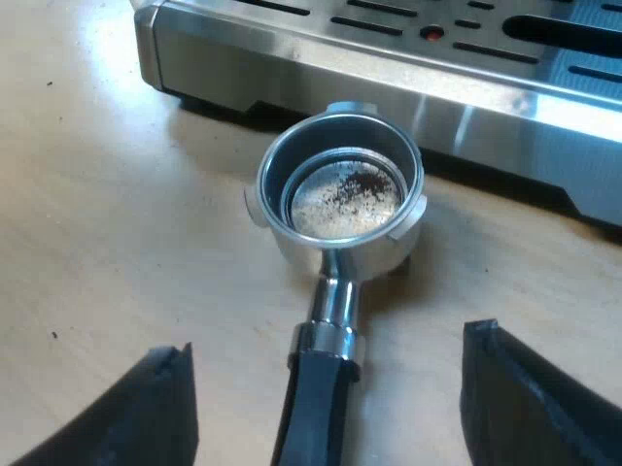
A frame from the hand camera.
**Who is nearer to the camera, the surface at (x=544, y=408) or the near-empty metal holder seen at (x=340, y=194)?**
the surface at (x=544, y=408)

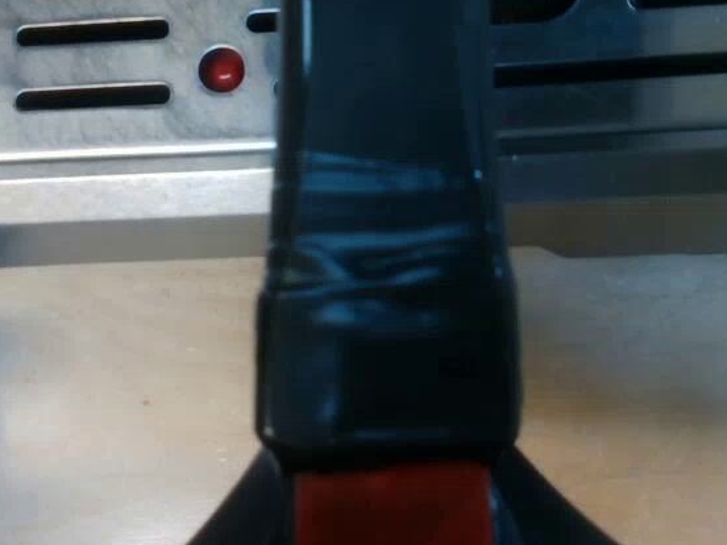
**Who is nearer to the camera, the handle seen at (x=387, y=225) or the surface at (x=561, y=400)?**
the handle seen at (x=387, y=225)

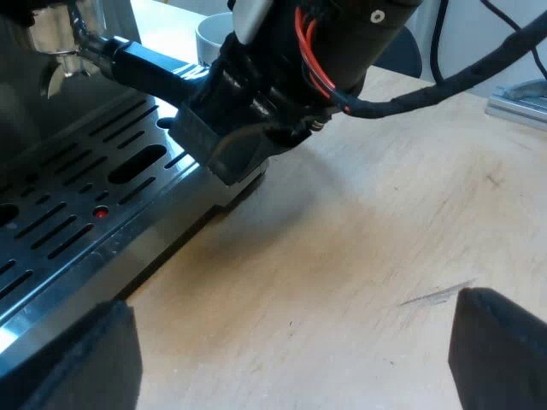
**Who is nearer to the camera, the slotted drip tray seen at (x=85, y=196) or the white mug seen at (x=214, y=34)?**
the slotted drip tray

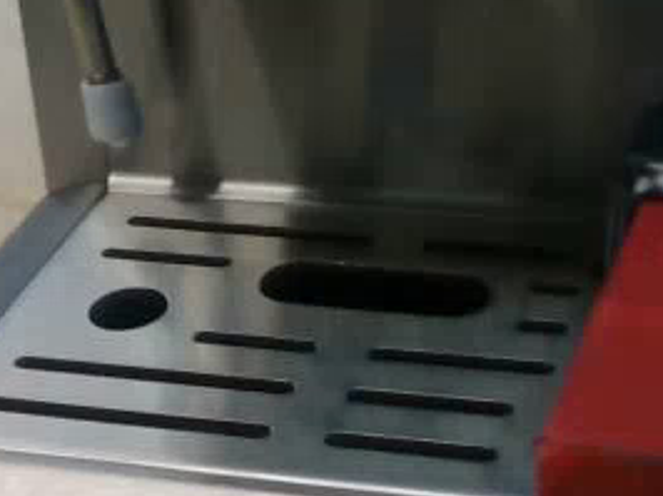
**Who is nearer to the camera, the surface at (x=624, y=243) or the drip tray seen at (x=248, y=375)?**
the surface at (x=624, y=243)

